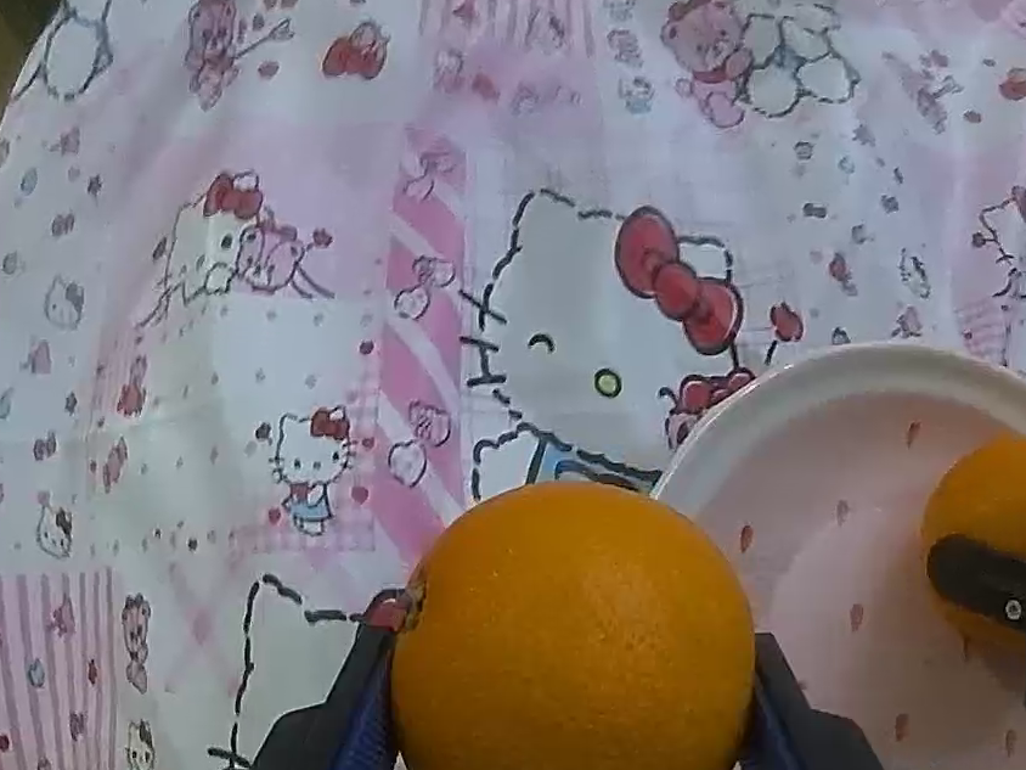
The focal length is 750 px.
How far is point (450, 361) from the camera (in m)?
0.229
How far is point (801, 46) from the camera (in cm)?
28.6
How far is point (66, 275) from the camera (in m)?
0.228
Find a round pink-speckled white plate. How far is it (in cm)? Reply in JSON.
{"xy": [813, 476], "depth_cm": 23.0}
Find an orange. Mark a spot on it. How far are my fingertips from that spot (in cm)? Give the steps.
Where the fingertips would meet: pixel (562, 653), depth ≈ 13.1 cm
Orange: pixel (576, 646), depth ≈ 9.3 cm
Forward = object depth - fingertip depth = 9.3 - 13.1 = -3.8 cm
Right of the fingertips ≈ 0.2 cm
Down from the fingertips ≈ -1.1 cm
Straight-line distance = sqrt(forward^2 + right^2 + down^2) = sqrt((-3.8)^2 + 0.2^2 + (-1.1)^2) = 4.0 cm
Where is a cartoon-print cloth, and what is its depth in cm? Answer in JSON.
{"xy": [516, 91], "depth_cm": 28.1}
